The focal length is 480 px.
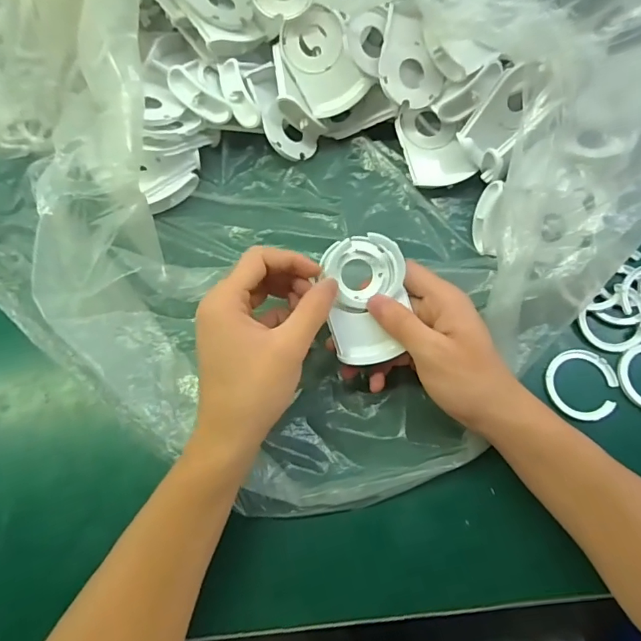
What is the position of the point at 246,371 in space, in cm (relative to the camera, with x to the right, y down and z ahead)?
(-4.1, 2.8, 27.0)

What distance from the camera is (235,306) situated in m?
0.28

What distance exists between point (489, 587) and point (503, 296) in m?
0.20

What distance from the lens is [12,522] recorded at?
34.0 centimetres

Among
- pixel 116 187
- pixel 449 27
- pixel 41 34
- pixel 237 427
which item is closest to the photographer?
pixel 237 427

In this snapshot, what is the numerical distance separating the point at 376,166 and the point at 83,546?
0.36m

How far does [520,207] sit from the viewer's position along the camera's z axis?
330mm

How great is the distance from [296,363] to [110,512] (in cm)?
18.3

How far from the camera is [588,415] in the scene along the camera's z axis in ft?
1.10

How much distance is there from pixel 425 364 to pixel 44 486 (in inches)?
10.97

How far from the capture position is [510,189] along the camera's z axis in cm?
34.0

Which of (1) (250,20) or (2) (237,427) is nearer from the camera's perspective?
(2) (237,427)

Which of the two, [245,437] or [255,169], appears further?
[255,169]

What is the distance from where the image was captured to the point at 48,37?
39.1cm

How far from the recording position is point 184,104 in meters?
0.40

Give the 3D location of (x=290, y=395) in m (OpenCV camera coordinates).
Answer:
(-0.018, 0.045, 0.287)

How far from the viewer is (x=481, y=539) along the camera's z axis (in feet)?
1.05

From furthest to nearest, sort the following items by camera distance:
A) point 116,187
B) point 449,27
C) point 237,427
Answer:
point 116,187 → point 449,27 → point 237,427

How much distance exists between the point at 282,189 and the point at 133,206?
0.414 feet

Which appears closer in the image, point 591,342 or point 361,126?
point 591,342

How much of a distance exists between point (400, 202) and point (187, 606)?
1.067 feet

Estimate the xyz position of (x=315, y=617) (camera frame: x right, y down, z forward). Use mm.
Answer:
(-3, 196, 324)

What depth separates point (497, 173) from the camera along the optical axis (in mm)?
365
